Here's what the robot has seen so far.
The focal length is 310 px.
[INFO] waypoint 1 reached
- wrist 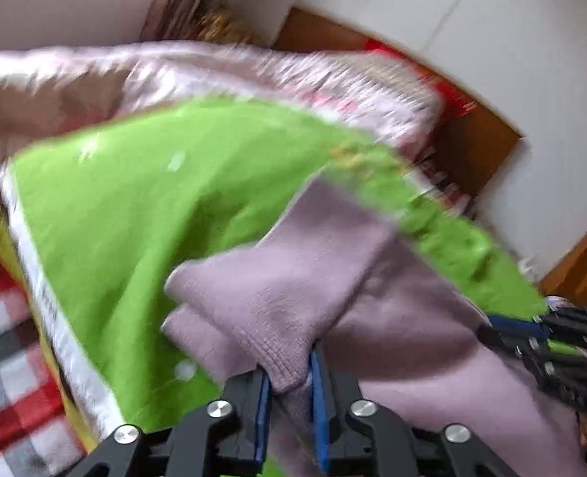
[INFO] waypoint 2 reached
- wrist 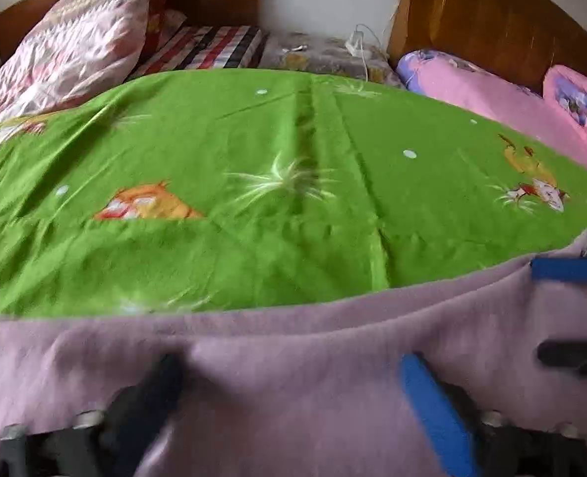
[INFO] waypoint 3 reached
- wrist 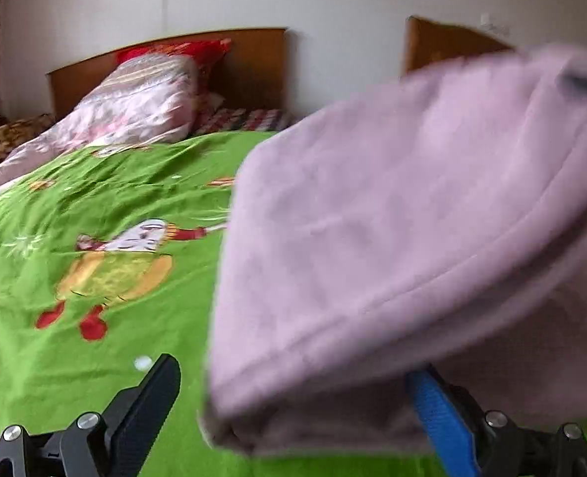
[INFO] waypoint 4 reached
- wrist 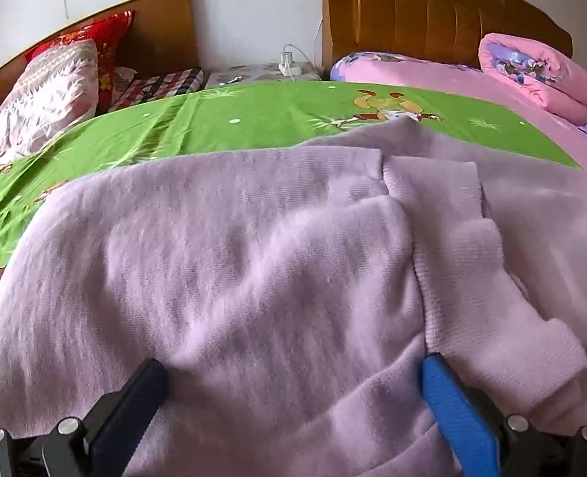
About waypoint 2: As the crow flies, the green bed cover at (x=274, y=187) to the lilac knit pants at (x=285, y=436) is 0.142 m.
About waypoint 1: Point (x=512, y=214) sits 1.293 m from the camera.
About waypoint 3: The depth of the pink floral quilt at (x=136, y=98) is 1.029 m.
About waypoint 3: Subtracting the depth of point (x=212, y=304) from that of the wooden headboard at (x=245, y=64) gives 1.185 m.
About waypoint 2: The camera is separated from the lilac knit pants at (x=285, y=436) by 0.092 m.
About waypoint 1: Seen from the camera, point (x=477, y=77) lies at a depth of 1.179 m.
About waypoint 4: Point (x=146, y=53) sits 1.165 m from the camera.
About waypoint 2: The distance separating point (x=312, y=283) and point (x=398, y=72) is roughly 1.266 m.
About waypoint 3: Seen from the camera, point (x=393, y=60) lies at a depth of 1.352 m.
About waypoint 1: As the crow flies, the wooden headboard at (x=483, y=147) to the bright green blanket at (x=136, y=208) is 1.563 m.
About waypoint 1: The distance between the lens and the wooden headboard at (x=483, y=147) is 1.263 m.
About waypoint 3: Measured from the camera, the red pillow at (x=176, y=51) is 1.164 m away.
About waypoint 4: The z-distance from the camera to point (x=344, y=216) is 0.132 m.
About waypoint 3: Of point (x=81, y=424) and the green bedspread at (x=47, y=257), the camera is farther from the green bedspread at (x=47, y=257).
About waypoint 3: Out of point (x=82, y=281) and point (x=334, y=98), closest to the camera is point (x=82, y=281).
